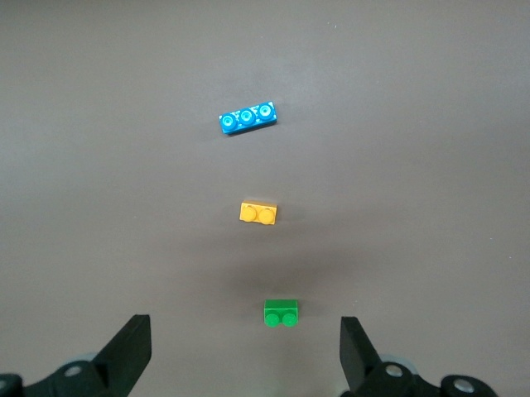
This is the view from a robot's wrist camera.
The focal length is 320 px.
you need to point at the blue three-stud brick at pixel (257, 116) - up or down in your camera picture?
A) up
B) down
-> A
For pointing straight at the yellow block at pixel (254, 211), is the needed shift up or down in the camera frame?
A) down
B) up
-> B
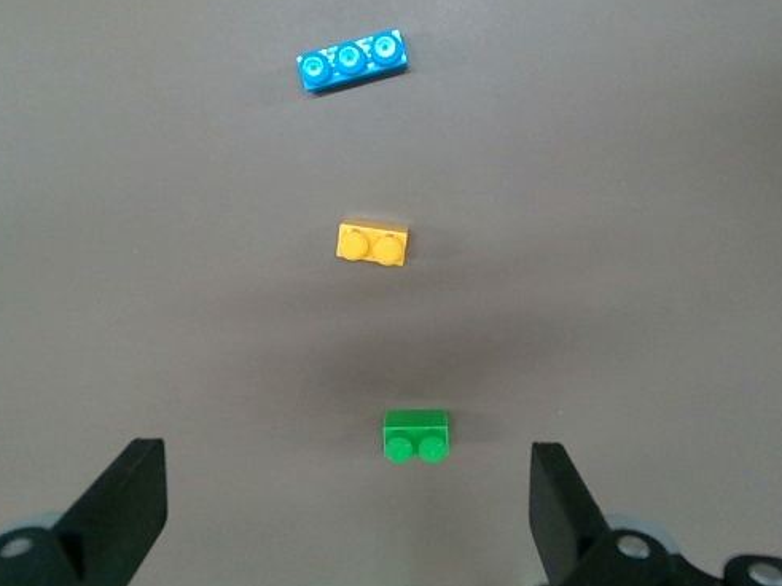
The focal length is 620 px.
you need to point at the blue three-stud brick at pixel (333, 67) - up or down in your camera picture?
A) up
B) down
-> A
